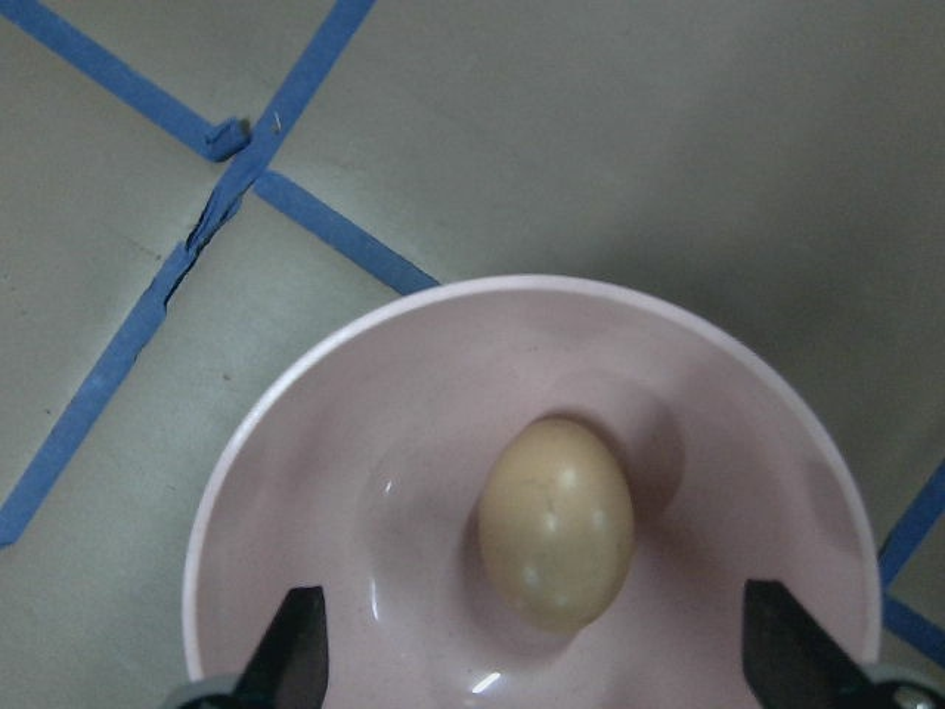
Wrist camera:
The camera's distance to the egg comes out to 7in.
